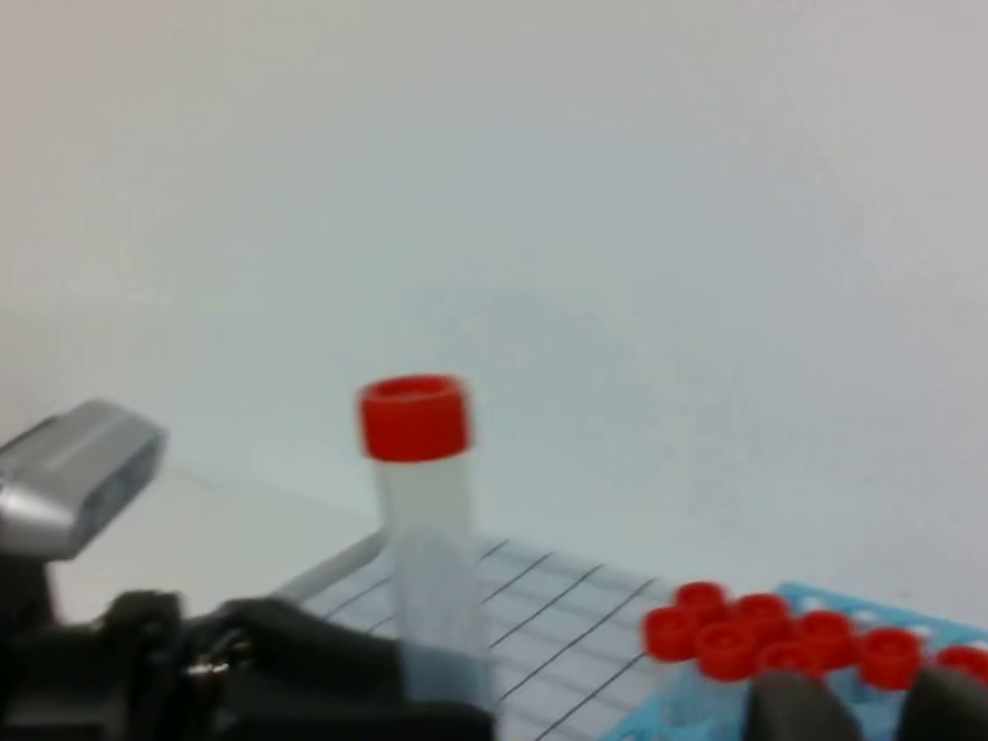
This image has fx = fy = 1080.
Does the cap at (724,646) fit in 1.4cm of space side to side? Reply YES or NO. NO
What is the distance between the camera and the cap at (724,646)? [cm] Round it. 53cm
